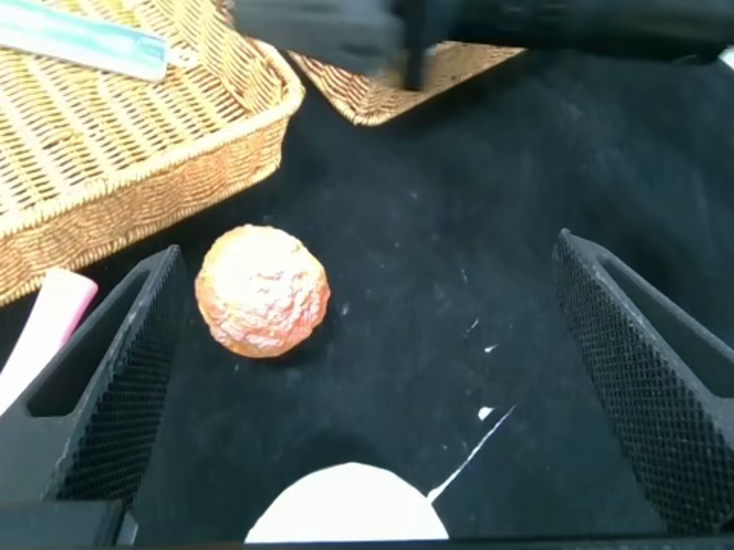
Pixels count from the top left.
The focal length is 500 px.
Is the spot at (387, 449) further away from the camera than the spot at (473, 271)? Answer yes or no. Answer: No.
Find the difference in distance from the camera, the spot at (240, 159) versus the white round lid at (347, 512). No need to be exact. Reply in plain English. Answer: The extra depth of the spot at (240, 159) over the white round lid at (347, 512) is 8 centimetres.
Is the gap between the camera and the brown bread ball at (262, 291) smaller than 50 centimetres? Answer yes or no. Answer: Yes.
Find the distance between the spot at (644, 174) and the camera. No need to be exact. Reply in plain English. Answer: The camera is separated from the spot at (644, 174) by 50 centimetres.
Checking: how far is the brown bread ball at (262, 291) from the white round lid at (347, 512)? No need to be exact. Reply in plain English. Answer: The distance from the brown bread ball at (262, 291) to the white round lid at (347, 512) is 11 centimetres.
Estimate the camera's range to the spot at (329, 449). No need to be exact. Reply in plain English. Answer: The z-distance from the camera to the spot at (329, 449) is 28 centimetres.
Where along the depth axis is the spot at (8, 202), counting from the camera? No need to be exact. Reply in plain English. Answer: The camera sees the spot at (8, 202) at a depth of 27 centimetres.
